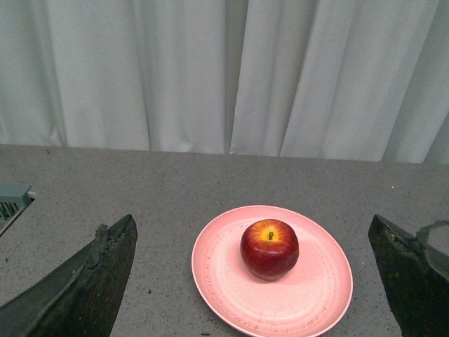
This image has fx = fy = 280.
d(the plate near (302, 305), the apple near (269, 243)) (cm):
9.3
